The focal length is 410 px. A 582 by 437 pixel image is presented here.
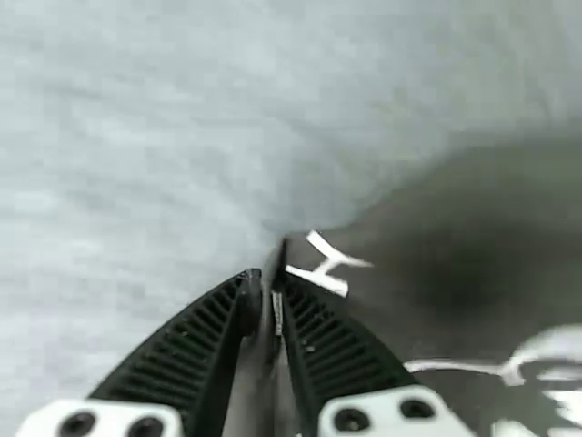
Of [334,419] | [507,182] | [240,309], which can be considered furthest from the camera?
[507,182]

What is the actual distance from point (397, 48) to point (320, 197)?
0.052 metres

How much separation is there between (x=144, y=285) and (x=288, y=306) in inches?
2.47

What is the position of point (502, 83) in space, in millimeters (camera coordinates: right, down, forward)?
(71, -41, 132)

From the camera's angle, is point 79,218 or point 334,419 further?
point 79,218

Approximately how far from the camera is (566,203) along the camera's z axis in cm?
14.1

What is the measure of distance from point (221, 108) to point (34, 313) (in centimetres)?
10.1

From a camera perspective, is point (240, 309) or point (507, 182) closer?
point (240, 309)

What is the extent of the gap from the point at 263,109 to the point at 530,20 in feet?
0.282

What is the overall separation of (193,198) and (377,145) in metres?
0.064

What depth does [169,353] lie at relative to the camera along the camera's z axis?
0.092 meters

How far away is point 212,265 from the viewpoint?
0.487ft

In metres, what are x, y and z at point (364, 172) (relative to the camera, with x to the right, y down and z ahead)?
(0.029, -0.014, 0.140)

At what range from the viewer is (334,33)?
125 millimetres

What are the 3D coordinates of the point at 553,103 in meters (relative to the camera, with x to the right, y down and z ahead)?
(0.089, -0.036, 0.135)

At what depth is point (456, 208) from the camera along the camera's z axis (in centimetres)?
14.0

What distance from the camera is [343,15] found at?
123 mm

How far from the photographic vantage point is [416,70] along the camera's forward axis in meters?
0.129

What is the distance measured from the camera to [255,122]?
0.133 m

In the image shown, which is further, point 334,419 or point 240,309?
point 240,309

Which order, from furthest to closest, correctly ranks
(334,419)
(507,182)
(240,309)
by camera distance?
(507,182) → (240,309) → (334,419)

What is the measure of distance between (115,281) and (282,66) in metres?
0.094

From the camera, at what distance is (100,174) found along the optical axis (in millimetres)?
136
